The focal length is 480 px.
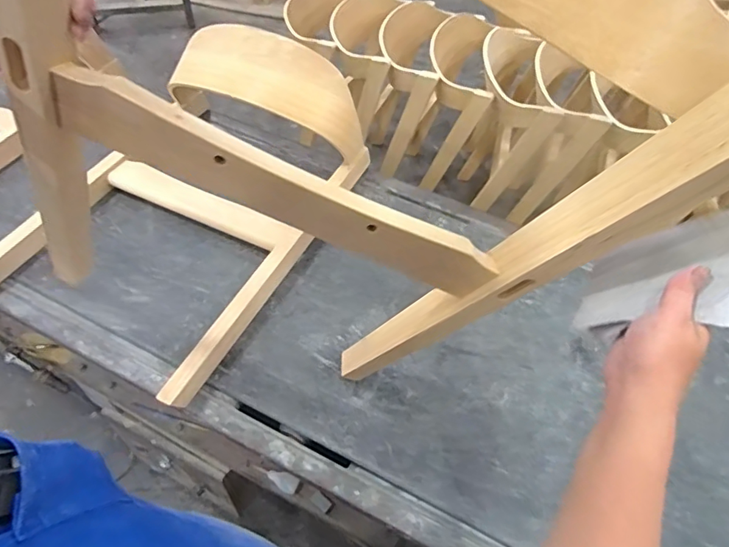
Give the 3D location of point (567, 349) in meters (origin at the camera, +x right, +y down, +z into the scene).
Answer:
(0.393, 0.146, 0.931)

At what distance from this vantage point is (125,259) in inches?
39.56

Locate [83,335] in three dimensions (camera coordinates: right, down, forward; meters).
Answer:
(-0.521, 0.114, 0.901)

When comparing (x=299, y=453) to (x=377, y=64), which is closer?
(x=299, y=453)

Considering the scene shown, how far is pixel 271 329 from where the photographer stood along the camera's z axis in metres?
0.921

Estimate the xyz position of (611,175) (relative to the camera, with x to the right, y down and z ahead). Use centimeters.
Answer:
(21.3, -8.5, 41.1)

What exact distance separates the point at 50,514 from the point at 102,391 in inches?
34.32

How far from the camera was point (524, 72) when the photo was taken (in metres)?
1.904

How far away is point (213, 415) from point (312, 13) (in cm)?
160.5

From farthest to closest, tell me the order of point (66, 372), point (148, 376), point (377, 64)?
point (377, 64)
point (66, 372)
point (148, 376)

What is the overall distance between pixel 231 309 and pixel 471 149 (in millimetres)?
1665

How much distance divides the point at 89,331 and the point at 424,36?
145.3 centimetres

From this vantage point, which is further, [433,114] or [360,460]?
[433,114]

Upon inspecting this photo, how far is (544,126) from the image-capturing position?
1.470m

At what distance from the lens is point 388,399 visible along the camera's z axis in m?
0.849

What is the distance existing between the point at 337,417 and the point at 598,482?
0.523 metres

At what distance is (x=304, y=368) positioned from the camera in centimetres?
87.3

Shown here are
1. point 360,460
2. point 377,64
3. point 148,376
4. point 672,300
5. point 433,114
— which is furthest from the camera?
point 433,114

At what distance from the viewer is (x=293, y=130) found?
1.167 metres

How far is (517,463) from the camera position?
79.3 centimetres

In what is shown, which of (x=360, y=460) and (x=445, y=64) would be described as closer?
(x=360, y=460)

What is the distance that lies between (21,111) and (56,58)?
0.063 m

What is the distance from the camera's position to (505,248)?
0.516 meters
